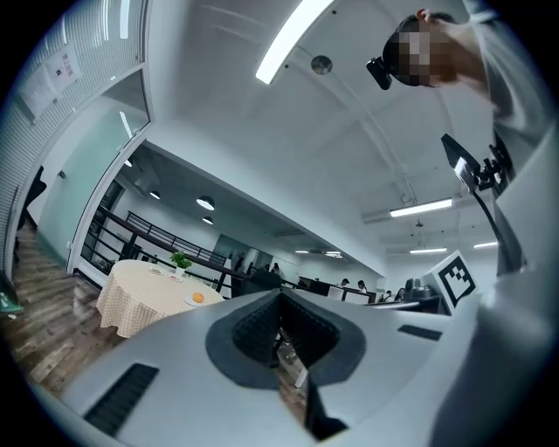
> Report the depth value at the surface at (385,206).
3.18 meters
> Depth estimate for the surface at (281,216), please.
2.35 meters
> Who's closer to the camera, the surface at (363,211) or the surface at (172,158)?
the surface at (172,158)
> Which one is more in the foreground, the surface at (270,246) or the surface at (396,230)?
the surface at (396,230)
